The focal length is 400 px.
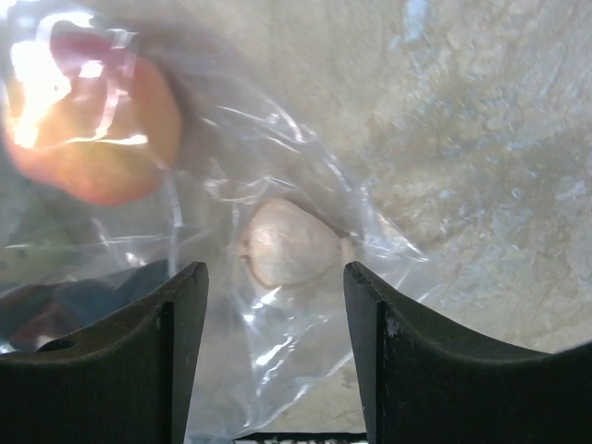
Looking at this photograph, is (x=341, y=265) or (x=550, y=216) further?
(x=341, y=265)

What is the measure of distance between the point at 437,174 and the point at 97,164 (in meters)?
0.16

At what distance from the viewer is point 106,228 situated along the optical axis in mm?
255

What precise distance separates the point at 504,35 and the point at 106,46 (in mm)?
166

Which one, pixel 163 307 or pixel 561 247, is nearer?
pixel 163 307

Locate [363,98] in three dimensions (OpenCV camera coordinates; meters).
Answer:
(0.028, -0.051, 0.167)

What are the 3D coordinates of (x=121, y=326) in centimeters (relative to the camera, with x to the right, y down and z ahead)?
(-3.8, 2.3, 8.5)

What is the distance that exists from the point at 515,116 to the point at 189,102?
148mm

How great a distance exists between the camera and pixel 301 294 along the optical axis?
8.76 inches

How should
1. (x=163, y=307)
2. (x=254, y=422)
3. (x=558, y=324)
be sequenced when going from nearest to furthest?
1. (x=163, y=307)
2. (x=558, y=324)
3. (x=254, y=422)

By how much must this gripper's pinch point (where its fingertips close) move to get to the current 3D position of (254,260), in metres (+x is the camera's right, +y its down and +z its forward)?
(-0.014, 0.002, 0.058)

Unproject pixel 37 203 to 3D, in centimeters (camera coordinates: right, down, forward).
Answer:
(-17.8, -1.3, 26.5)

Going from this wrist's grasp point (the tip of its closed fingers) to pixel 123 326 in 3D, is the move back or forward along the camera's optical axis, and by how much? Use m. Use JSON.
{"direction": "back", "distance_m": 0.065}

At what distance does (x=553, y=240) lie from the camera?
0.16 m

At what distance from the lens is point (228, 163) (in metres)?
0.21

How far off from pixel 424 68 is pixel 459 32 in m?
0.02

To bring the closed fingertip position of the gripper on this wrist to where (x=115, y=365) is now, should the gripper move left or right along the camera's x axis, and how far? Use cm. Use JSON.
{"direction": "left", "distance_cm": 2.2}

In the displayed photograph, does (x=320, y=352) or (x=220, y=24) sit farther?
(x=320, y=352)

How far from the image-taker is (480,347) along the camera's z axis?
72mm

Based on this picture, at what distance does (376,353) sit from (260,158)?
4.99 inches

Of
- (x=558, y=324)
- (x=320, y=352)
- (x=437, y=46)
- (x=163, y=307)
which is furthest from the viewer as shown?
(x=320, y=352)

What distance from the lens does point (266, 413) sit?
0.976 feet

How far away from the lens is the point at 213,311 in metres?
0.26

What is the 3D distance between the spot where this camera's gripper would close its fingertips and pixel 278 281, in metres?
0.06

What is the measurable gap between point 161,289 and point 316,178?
10.4 cm

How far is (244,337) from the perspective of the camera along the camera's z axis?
0.26 meters

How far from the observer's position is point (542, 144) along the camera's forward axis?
0.15 meters
